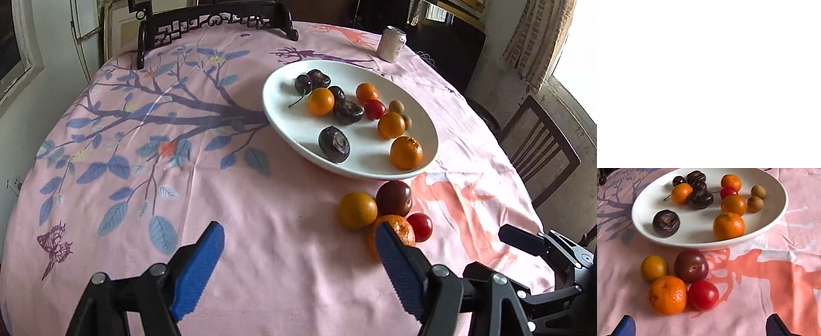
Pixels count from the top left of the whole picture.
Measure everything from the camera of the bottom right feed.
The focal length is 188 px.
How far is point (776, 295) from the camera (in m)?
0.196
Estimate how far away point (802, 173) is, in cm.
34.5
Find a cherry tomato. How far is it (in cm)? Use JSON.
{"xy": [703, 295], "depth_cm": 18.6}
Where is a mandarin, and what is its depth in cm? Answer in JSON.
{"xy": [667, 295], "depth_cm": 18.3}
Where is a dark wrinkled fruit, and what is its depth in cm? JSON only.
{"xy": [666, 224], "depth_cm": 26.1}
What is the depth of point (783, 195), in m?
0.260
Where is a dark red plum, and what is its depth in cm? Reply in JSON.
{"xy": [690, 266], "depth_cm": 20.1}
